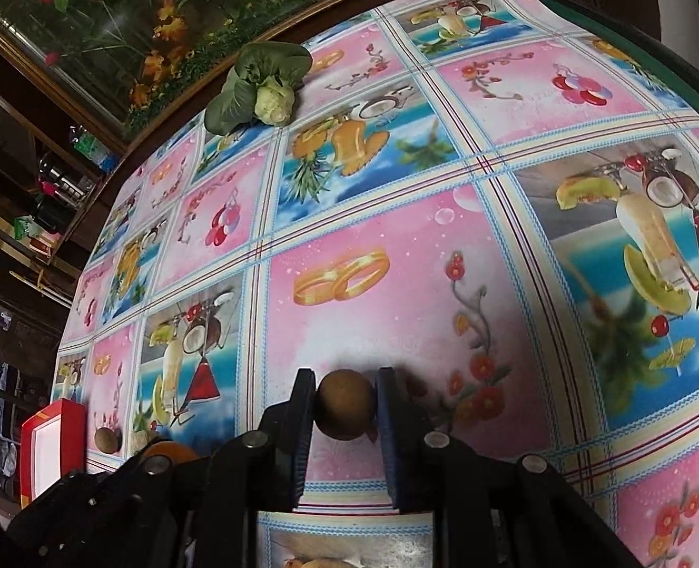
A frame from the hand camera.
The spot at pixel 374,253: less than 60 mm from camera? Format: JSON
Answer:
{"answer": false}
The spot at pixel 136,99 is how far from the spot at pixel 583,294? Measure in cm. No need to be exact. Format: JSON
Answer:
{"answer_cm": 152}
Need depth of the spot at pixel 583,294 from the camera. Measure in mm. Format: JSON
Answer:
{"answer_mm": 103}
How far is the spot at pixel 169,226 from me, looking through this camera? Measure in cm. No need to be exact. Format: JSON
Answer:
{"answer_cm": 31}
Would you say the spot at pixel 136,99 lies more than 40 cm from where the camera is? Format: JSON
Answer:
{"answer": true}
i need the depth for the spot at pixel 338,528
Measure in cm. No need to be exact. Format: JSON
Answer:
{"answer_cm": 10}
